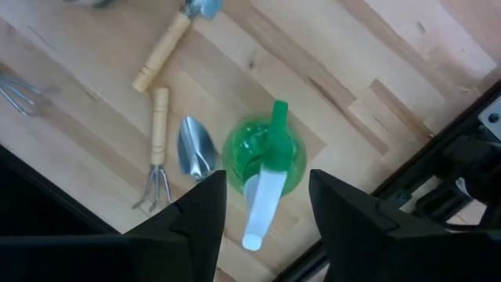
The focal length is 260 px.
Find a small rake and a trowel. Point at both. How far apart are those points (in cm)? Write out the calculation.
Small rake: pixel (156, 149), depth ~ 29.4 cm
Trowel: pixel (196, 153), depth ~ 30.2 cm
Offset in the image plane ~ 4.4 cm
Depth offset = 30.2 - 29.4 = 0.8 cm
Straight-line distance = sqrt(offset in the image plane**2 + depth offset**2) = sqrt(4.4**2 + 0.8**2) = 4.5 cm
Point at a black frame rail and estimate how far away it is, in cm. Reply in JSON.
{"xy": [423, 160], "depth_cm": 27.2}
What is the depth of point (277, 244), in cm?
33.1
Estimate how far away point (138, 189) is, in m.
0.327
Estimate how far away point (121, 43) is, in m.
0.281
